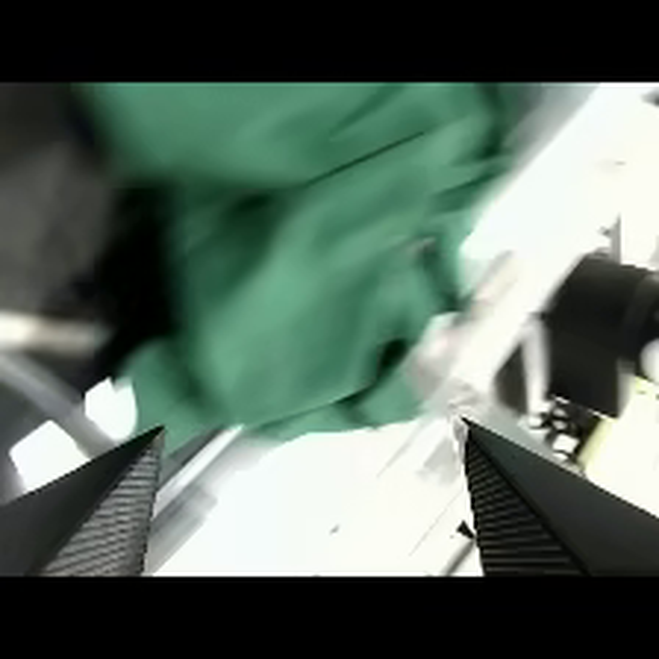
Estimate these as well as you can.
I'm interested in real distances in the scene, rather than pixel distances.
point-to-point distance pixel (407, 292)–pixel (77, 389): 24.0 centimetres.
point-to-point distance pixel (207, 310)–pixel (413, 204): 16.1 centimetres.
point-to-point distance pixel (501, 172)–pixel (383, 292): 15.1 centimetres.
pixel (413, 204) depth (from camera): 42.5 centimetres.
pixel (251, 348)-to-pixel (407, 292) depth gap: 10.7 centimetres.
